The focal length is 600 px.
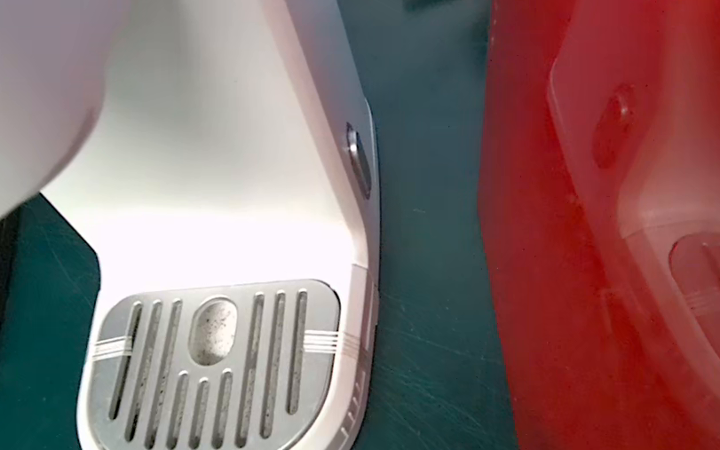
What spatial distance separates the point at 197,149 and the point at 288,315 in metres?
0.07

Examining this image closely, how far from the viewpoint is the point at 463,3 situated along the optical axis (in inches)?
14.01

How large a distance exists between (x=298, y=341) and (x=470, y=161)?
0.12 metres

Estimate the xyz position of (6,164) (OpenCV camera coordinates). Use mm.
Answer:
(-55, -8, 94)

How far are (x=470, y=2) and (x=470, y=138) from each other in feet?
0.31

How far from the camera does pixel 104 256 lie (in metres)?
0.25

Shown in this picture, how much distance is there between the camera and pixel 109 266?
0.26 meters

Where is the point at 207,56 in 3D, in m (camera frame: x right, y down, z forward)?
(-0.045, -0.045, 0.182)

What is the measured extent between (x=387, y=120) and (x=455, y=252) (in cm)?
8.6

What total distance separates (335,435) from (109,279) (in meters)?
0.12

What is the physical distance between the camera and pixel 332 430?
0.678 feet

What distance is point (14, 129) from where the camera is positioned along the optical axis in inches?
3.77

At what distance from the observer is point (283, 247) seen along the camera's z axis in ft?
0.79

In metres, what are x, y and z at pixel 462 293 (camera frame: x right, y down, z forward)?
(0.043, 0.028, 0.251)

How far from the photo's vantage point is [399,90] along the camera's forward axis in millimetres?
328

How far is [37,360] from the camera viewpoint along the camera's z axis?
273 mm

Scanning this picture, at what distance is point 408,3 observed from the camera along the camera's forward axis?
366 millimetres
